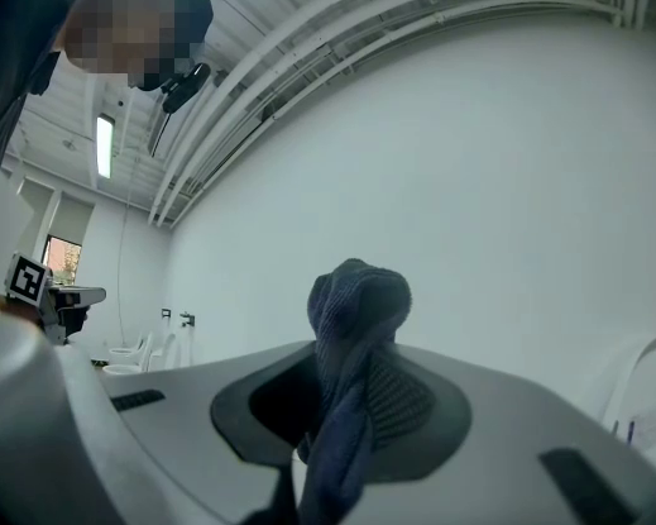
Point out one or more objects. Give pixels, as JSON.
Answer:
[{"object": "cloth", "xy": [359, 306]}]

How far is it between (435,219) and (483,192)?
163 millimetres

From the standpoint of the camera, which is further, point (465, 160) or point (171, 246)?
point (171, 246)

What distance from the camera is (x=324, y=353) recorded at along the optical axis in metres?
0.098

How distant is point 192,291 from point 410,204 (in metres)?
1.874

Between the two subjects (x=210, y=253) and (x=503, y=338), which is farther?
(x=210, y=253)

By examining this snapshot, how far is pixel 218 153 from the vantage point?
1550 millimetres

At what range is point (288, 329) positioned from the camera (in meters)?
0.750

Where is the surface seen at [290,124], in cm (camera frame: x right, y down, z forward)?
(-28.3, -96.2, 115.1)

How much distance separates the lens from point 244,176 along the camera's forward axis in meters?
1.362

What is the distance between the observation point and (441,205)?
492 millimetres

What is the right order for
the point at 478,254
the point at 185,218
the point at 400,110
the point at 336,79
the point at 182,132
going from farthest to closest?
1. the point at 185,218
2. the point at 182,132
3. the point at 336,79
4. the point at 400,110
5. the point at 478,254

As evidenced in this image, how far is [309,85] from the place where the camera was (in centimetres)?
92.0

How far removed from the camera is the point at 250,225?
43.82 inches

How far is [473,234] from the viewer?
1.394 ft

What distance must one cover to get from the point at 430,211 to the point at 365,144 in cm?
43.3

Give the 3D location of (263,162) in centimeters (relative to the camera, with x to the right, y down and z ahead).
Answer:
(-46.4, -69.6, 122.0)

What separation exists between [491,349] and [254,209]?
4.187ft
